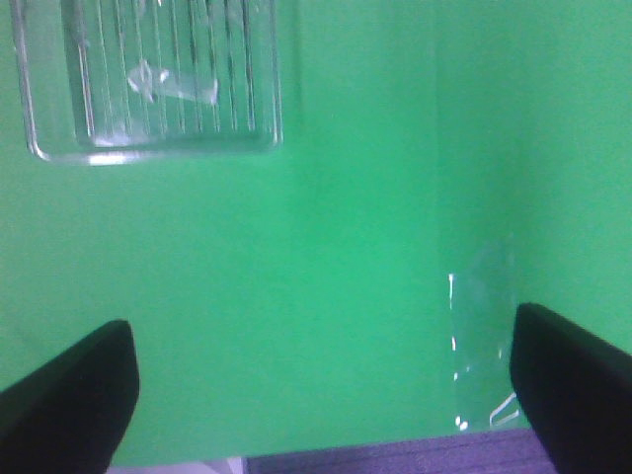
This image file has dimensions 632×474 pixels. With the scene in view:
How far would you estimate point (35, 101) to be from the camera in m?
0.308

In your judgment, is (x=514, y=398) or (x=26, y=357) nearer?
(x=26, y=357)

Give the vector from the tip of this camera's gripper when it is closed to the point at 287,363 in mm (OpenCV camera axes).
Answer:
(-20, 72, 234)

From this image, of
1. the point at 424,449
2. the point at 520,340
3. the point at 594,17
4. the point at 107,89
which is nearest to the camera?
the point at 520,340

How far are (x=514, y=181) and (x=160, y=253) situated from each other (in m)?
0.251

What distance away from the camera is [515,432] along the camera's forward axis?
0.382 metres

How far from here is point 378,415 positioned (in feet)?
1.208

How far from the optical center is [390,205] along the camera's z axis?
34.4 centimetres

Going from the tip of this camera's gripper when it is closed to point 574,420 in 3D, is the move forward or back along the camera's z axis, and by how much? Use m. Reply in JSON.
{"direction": "back", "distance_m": 0.024}

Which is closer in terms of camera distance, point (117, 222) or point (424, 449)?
point (117, 222)

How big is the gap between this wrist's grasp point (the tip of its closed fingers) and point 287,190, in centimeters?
22.1

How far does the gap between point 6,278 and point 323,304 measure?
20.9 cm

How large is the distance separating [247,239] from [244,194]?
0.031 m

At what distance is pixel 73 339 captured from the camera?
13.17 inches

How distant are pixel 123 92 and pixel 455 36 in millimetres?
219

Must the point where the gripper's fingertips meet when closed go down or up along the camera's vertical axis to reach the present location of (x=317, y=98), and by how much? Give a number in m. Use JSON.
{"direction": "up", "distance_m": 0.112}

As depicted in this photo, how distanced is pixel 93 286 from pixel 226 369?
106mm

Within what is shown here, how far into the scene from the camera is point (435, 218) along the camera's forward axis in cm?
34.9

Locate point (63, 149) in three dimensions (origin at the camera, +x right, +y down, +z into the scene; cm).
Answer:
(-15.9, -4.4, 31.4)

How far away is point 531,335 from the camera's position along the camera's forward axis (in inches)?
4.31

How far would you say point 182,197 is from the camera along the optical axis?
1.073 ft

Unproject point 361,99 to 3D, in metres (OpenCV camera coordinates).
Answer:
(0.031, -0.081, 0.331)

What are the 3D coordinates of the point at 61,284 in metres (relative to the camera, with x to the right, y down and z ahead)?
(-0.167, 0.043, 0.328)

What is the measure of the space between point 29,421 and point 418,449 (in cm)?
35.3

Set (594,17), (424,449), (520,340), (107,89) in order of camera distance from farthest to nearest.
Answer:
(424,449) → (594,17) → (107,89) → (520,340)

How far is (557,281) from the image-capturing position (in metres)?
0.367

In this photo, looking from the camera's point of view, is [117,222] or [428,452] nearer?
[117,222]
